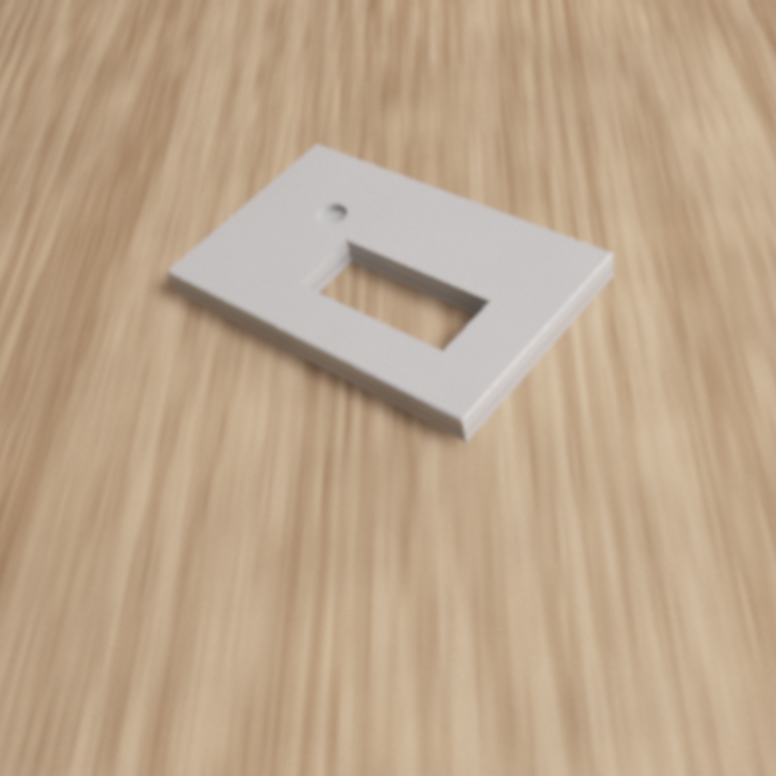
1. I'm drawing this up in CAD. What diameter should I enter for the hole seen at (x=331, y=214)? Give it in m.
0.01
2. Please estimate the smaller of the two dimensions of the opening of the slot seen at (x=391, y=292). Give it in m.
0.02
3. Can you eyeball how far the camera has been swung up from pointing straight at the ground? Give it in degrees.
42
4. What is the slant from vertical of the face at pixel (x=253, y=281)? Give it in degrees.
90
